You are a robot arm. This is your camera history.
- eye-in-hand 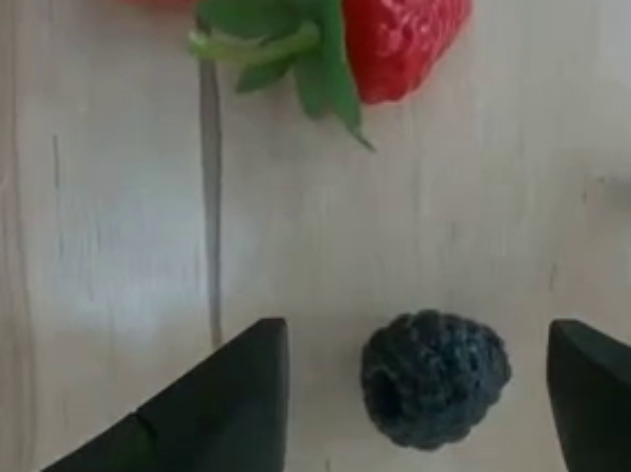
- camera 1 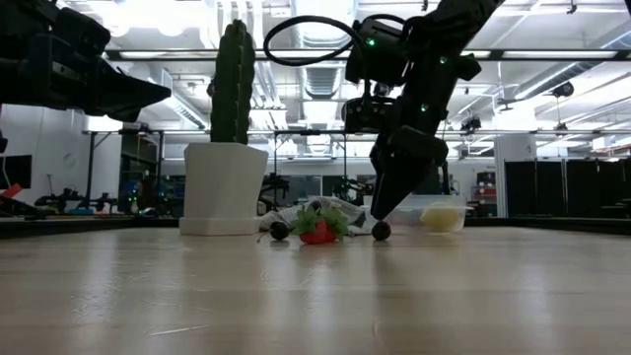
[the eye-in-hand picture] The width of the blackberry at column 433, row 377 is 26 mm.
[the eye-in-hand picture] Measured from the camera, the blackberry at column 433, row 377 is 119 mm away.
